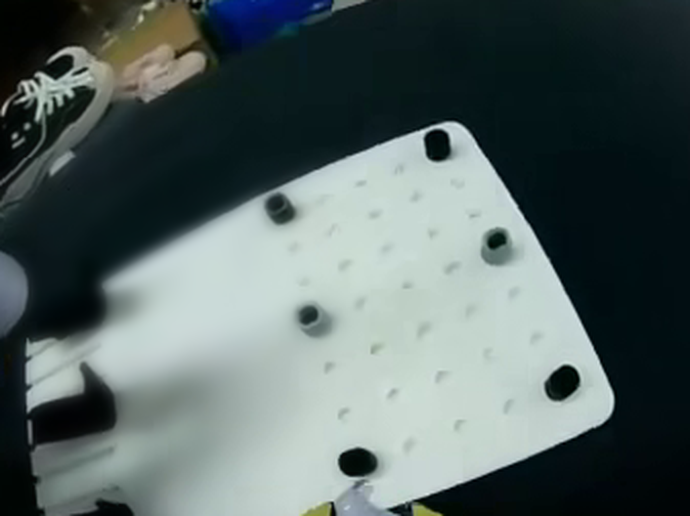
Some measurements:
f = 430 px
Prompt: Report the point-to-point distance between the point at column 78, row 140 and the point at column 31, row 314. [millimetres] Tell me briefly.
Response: Somewhere around 494 mm.

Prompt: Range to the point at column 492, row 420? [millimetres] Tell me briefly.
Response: The depth is 142 mm.

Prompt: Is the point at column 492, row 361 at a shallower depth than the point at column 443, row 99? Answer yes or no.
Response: Yes

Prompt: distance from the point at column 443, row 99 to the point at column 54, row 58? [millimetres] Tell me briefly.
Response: Best guess: 728 mm.

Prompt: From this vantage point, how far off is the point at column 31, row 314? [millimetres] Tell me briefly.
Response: 198 mm, roughly.

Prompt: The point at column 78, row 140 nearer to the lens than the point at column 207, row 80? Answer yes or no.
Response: No

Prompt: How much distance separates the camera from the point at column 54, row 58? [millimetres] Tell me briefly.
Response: Looks like 585 mm.

